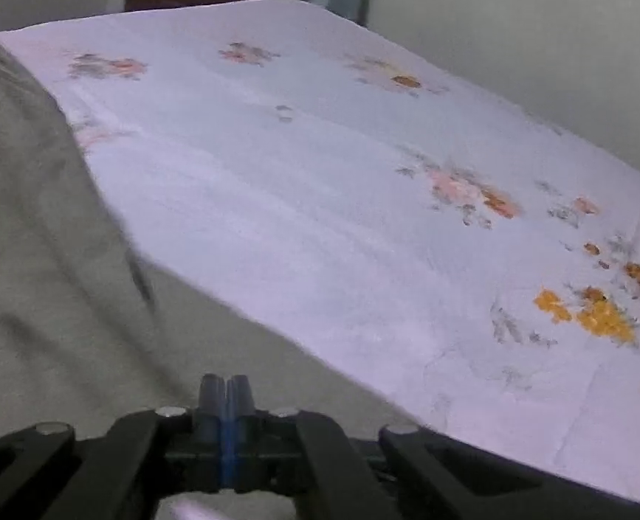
[INFO] range offset the floral bed sheet located at (348, 200) behind the spot at (151, 330): 220 mm.
[INFO] range the spot at (306, 37) to the floral bed sheet located at (348, 200): 669 mm.
[INFO] direct distance the spot at (151, 330)–the spot at (577, 369): 329 mm.
[INFO] distance camera to the spot at (205, 512): 219 mm.
[INFO] measured depth of the spot at (306, 37): 1065 mm.
[INFO] farther target (the spot at (307, 215), the spot at (481, 145)): The spot at (481, 145).
[INFO] direct distance the spot at (481, 145)–the spot at (205, 512): 686 mm.
